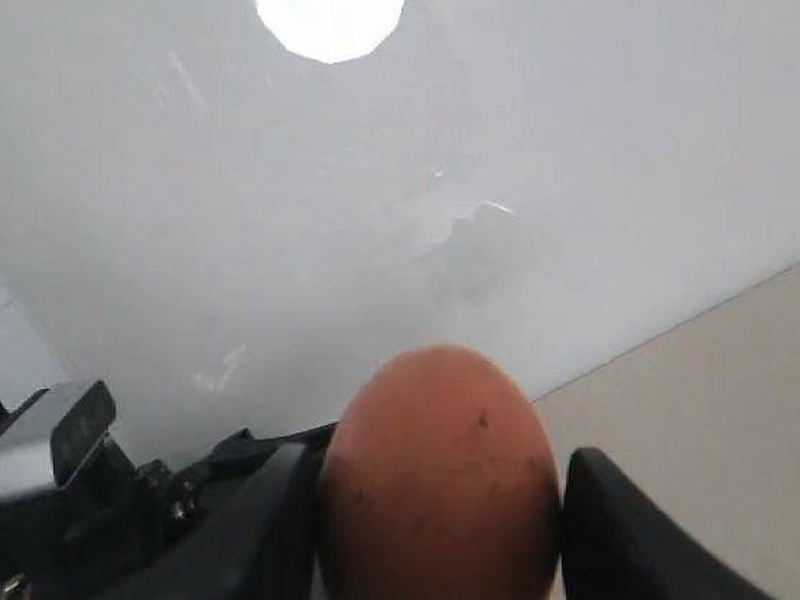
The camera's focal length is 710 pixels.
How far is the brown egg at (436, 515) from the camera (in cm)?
10.9
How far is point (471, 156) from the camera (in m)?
0.695
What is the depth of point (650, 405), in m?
0.687
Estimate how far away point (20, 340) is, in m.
0.681
